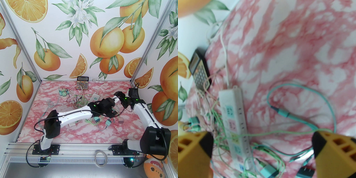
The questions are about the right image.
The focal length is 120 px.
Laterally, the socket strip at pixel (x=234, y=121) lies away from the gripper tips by 7.7cm to the left.
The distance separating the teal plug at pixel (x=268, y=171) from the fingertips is 24.4cm.
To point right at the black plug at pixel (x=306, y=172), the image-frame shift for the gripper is down.
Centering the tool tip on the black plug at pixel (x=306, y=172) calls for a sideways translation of 9.8cm to the right.
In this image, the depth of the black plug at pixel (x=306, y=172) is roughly 18.9cm.
